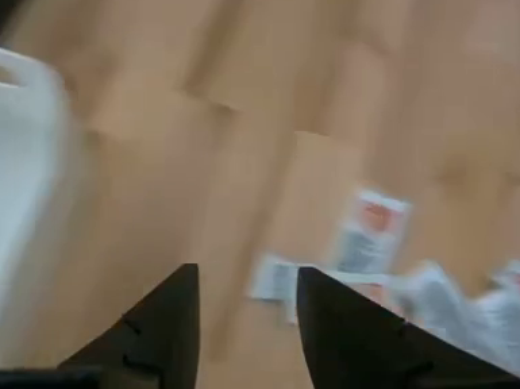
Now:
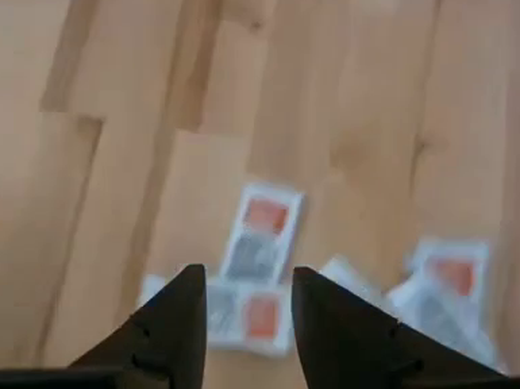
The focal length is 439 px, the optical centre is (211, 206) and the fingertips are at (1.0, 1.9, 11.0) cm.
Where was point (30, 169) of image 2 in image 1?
[165, 144]
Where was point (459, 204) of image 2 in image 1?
out of view
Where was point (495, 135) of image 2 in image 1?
out of view
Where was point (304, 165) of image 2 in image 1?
[411, 179]
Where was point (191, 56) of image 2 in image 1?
[322, 68]
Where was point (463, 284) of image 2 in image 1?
out of view
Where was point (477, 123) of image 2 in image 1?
out of view
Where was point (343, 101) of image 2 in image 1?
[451, 130]
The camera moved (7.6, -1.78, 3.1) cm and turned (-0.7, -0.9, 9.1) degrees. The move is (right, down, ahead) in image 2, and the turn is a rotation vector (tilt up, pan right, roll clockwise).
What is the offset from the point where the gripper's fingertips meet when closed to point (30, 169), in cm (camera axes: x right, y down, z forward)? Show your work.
Same point in image 1: (165, 144)
Lens distortion: small
With the camera's turn undone = (165, 144) rotated by (0.7, 0.9, -9.1) degrees = (162, 146)
Disparity in x = 162 - 30 = 132 px
Pixels from centre = 162 - 211 = -49 px
Depth = (focal length · move right - pixels from centre · move ahead) / disparity = (439 · 7.6 - (-49) · 3.1) / 132 = (3336.4 - (-151.9)) / 132 = 3488.3 / 132 = 26.4 cm
Right of the camera = (x - centre x) · depth / focal length = (30 - 211) · 26.4 / 439 = -10.9 cm
Down from the camera = (y - centre y) · depth / focal length = (169 - 206) · 26.4 / 439 = -2.2 cm
From the fingertips = (right, down, depth) - fingertips = (-10.9, -2.2, 26.4) - (1.0, 1.9, 11.0) = (-11.9, -4.1, 15.4) cm
Between the fingers? no
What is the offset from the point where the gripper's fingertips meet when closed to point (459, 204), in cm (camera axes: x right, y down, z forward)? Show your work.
Same point in image 1: out of view, so can't triangulate
Depth by eye ≈ 23.1 cm
Right of the camera ≈ 13.2 cm
Down from the camera ≈ -0.1 cm
From the fingertips = (right, down, depth) - fingertips = (13.2, -0.1, 23.1) - (1.0, 1.9, 11.0) = (12.2, -2.0, 12.1) cm
Between the fingers? no
